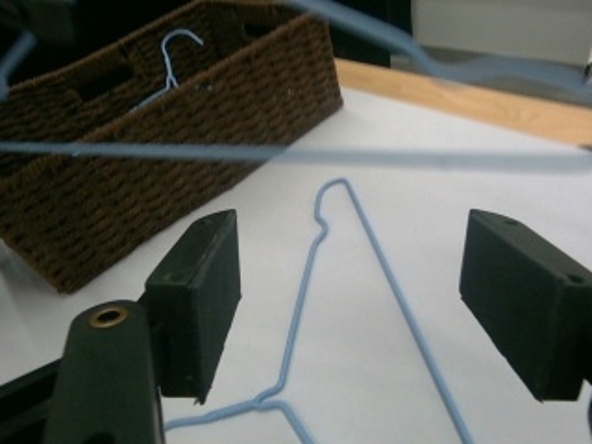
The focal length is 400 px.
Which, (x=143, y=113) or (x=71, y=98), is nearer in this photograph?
(x=143, y=113)

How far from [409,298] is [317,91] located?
0.274 m

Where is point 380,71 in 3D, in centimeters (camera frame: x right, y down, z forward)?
(12.4, -22.2, 58.6)

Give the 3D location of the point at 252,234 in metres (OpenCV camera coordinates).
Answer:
(-0.040, 0.011, 0.381)

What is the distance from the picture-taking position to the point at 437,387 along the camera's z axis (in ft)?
0.795

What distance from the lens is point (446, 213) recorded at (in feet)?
1.115

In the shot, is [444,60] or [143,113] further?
[444,60]

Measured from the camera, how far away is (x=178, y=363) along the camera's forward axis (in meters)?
0.072

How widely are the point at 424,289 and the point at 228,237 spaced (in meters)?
0.235

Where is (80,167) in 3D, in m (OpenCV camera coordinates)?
(-0.177, -0.045, 0.337)

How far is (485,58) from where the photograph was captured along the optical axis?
1.753 m

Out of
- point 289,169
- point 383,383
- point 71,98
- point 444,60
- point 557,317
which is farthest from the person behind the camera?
point 444,60

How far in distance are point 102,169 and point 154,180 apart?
4.6 cm

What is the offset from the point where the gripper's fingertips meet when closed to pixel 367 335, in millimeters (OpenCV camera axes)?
(36, 73, 167)

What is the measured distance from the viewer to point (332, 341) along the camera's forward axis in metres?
0.282

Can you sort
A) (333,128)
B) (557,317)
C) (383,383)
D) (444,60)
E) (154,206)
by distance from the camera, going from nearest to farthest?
1. (557,317)
2. (383,383)
3. (154,206)
4. (333,128)
5. (444,60)

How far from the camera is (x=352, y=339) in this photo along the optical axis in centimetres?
28.0

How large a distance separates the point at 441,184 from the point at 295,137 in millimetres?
179

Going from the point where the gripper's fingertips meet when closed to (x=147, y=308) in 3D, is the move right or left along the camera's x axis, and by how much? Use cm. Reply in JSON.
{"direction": "left", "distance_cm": 3.9}

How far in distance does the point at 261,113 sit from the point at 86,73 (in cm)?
27.2

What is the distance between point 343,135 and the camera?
0.458m

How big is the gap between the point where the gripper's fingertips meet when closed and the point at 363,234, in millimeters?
240

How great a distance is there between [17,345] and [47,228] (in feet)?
0.342

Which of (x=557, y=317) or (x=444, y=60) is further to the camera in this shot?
(x=444, y=60)

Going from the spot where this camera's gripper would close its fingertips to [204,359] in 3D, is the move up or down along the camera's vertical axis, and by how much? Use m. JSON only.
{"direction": "down", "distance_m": 0.018}

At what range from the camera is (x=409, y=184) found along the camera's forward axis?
1.236 feet

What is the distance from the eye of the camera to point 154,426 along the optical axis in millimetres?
48
